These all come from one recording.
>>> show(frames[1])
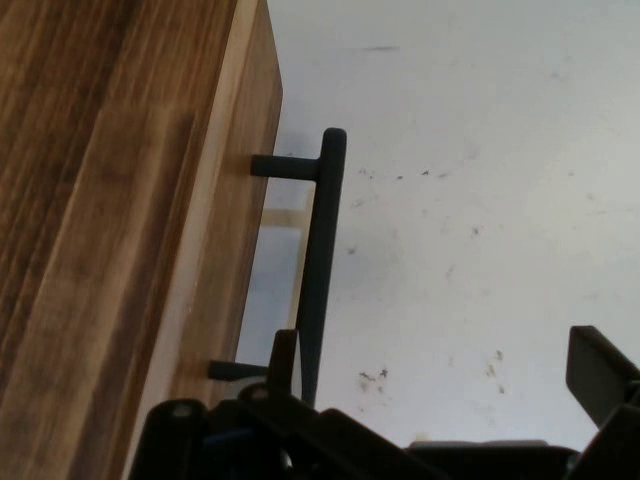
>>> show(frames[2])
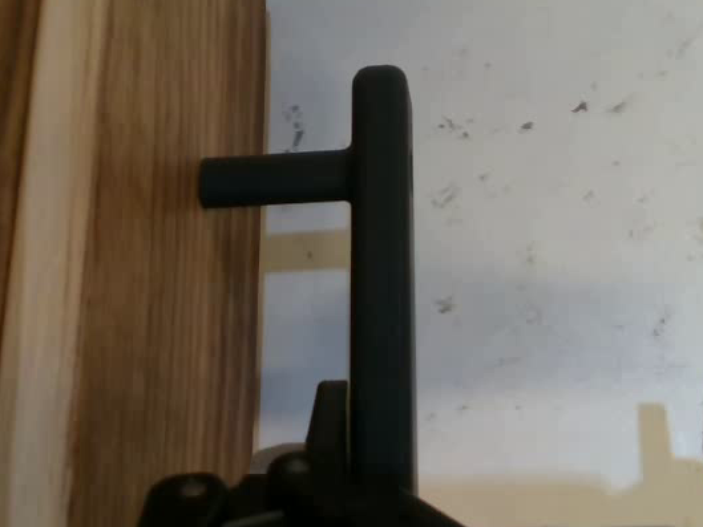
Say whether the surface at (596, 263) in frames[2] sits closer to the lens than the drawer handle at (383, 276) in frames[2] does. No.
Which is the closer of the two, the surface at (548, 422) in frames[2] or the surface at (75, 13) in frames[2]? The surface at (75, 13) in frames[2] is closer.
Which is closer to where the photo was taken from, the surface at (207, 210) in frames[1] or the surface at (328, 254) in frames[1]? The closer one is the surface at (207, 210) in frames[1].
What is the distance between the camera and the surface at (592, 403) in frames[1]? 156 millimeters.
